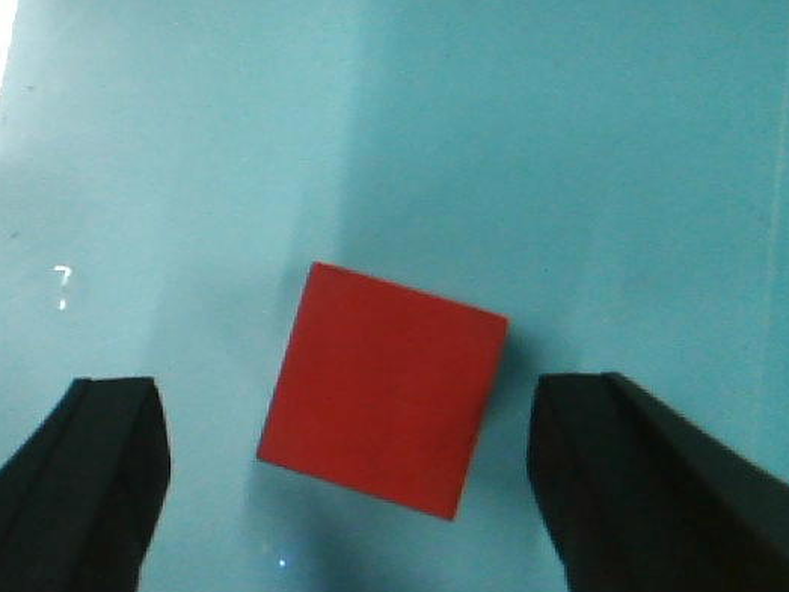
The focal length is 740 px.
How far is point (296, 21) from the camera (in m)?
0.18
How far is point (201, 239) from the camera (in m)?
0.17
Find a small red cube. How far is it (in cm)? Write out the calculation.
Position in the image: (389, 364)
Edge pixels: (354, 488), (412, 290)
Apparent size = √((412 - 354)² + (488 - 290)²) = 206 px
Real size ≈ 3.7 cm
Distance = focal length × real size / apparent size = 740 × 3.7 / 206 = 13.3 cm
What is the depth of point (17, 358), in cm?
17.1
